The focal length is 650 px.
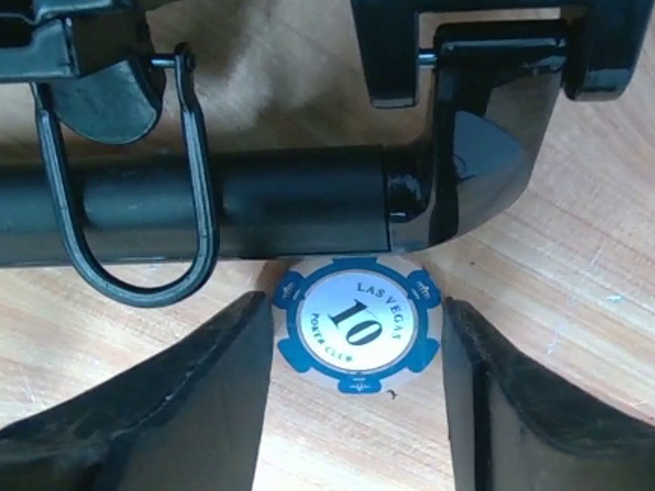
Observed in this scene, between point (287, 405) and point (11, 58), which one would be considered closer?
point (11, 58)

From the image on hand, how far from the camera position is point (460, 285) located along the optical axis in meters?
0.146

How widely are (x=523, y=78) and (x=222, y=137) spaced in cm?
7.0

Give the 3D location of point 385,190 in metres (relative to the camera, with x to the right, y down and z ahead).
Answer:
(0.011, -0.010, 0.114)

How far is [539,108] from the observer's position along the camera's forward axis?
3.58 inches

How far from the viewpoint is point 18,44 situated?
3.20 inches

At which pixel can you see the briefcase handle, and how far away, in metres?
(153, 205), 0.119 metres

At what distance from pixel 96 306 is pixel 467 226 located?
0.090 m

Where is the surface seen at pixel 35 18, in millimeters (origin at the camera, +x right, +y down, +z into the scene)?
(-34, -27, 79)

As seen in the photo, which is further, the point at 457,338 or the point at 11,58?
the point at 457,338

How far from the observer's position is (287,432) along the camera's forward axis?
6.61 inches

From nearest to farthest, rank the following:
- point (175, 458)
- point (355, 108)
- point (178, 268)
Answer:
point (175, 458) < point (355, 108) < point (178, 268)

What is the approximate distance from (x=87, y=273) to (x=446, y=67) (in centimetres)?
7.5

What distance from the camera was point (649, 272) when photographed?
13.9 cm

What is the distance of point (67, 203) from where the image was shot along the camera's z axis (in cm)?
11.8

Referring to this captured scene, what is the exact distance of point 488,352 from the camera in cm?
10.2

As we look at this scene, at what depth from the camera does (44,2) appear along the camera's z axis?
0.078 meters

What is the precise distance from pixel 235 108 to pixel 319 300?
0.045 meters
